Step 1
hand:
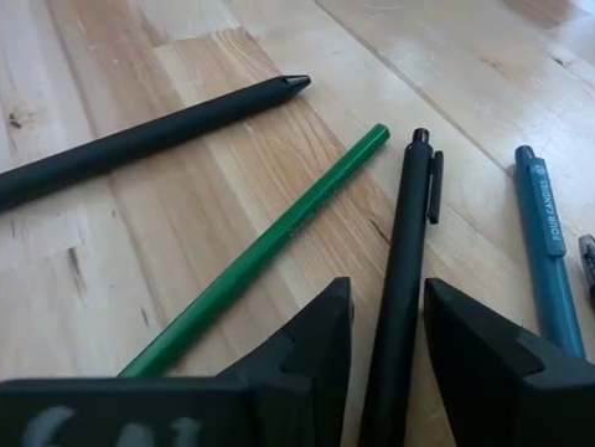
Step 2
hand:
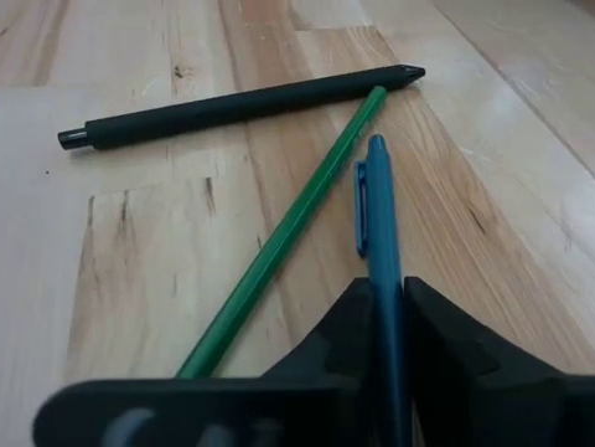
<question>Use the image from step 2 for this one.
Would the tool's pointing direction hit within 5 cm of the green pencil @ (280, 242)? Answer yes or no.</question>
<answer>Yes</answer>
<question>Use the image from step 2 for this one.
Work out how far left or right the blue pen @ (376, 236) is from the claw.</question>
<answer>Left 0.3 cm</answer>
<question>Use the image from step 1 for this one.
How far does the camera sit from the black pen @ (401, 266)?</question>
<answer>11.1 cm</answer>
